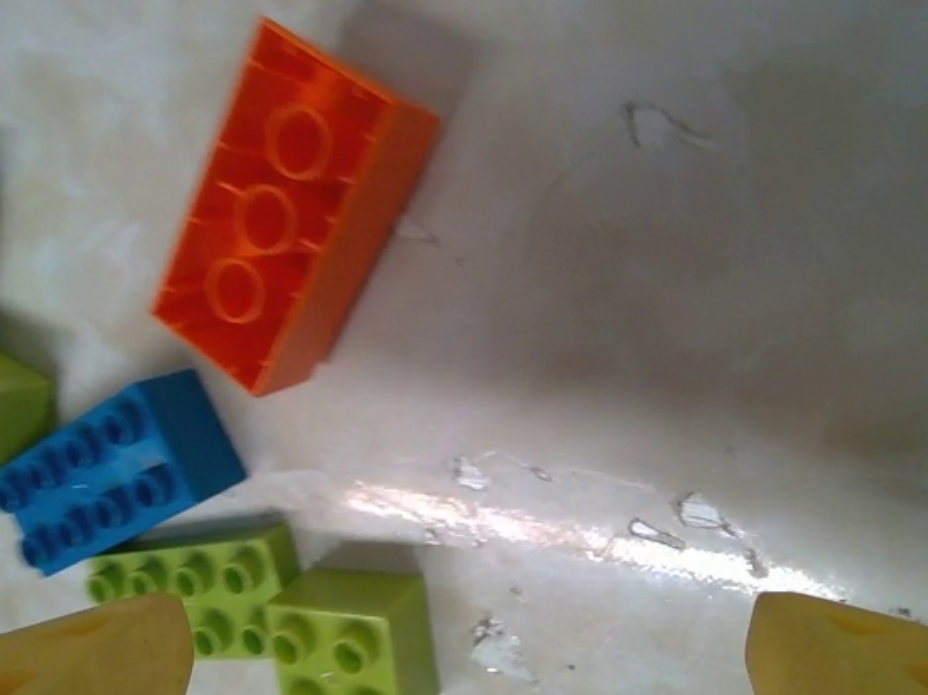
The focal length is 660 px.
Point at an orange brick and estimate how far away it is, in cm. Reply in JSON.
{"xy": [318, 161], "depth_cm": 12.2}
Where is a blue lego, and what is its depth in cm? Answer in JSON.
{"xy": [151, 453], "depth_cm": 15.1}
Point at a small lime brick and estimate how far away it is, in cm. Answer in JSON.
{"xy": [351, 630], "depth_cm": 14.0}
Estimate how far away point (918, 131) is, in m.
0.103
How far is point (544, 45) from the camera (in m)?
0.121
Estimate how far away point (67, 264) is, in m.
0.175
